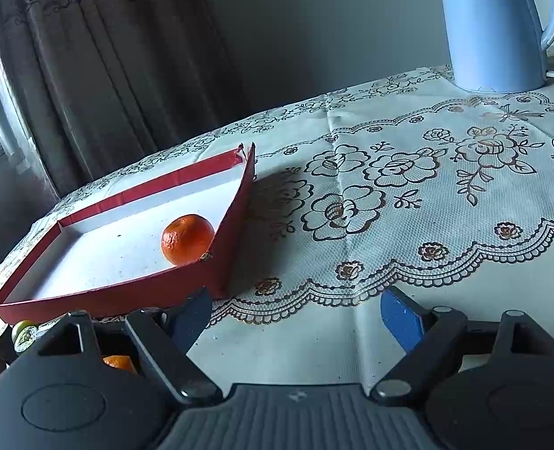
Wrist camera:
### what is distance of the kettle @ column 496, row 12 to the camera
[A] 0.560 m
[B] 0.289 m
B

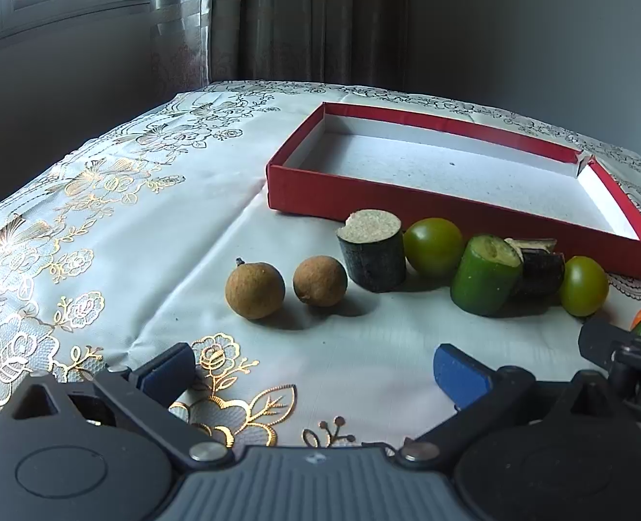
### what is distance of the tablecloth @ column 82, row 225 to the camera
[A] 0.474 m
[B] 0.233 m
B

